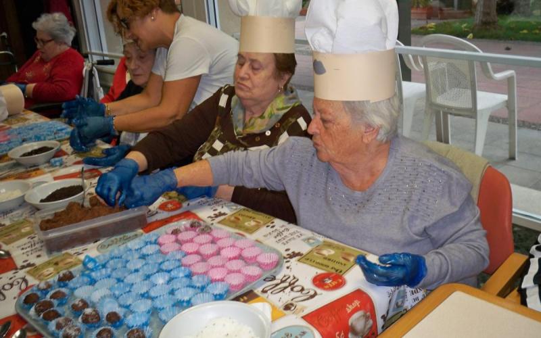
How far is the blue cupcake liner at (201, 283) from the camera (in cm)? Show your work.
Edge pixels: (190, 282), (210, 282)
Actual size ≈ 4.0 cm
Size in the image = 210 - 190 = 20 px
Focal length ≈ 480 px
Depth = focal length × actual size / size in the image = 480 × 4.0 / 20 = 96.0 cm
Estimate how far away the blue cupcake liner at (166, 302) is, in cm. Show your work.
Edge pixels: (153, 305), (176, 299)
Actual size ≈ 4.5 cm
Size in the image = √((176 - 153)² + (305 - 299)²) = 24 px
Depth = focal length × actual size / size in the image = 480 × 4.5 / 24 = 90.0 cm
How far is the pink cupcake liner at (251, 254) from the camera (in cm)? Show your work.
Edge pixels: (241, 252), (261, 252)
Actual size ≈ 4.6 cm
Size in the image = 261 - 241 = 20 px
Depth = focal length × actual size / size in the image = 480 × 4.6 / 20 = 110.4 cm
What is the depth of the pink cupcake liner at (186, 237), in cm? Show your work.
Edge pixels: (177, 238), (197, 233)
Actual size ≈ 5.0 cm
Size in the image = √((197 - 177)² + (238 - 233)²) = 21 px
Depth = focal length × actual size / size in the image = 480 × 5.0 / 21 = 114.3 cm
